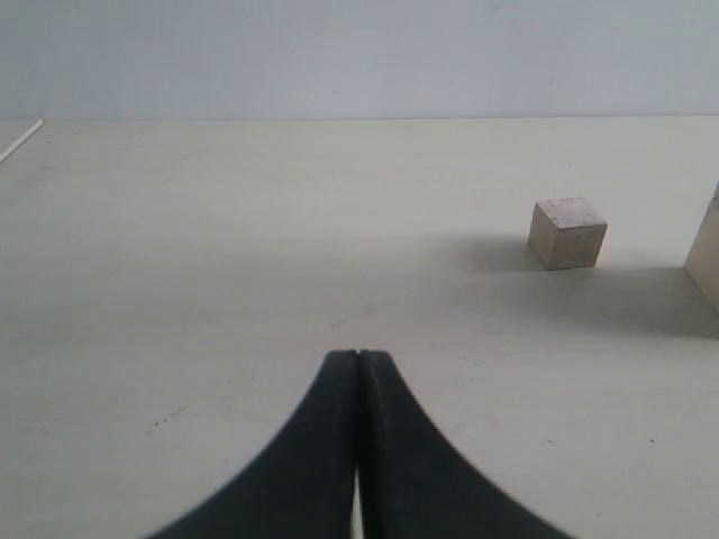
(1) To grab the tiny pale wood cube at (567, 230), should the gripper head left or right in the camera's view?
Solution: Right
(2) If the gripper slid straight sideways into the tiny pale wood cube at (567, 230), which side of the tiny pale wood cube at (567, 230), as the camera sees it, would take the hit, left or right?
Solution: Left
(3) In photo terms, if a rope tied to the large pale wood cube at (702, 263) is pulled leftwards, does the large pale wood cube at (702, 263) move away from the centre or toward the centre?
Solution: Toward the centre
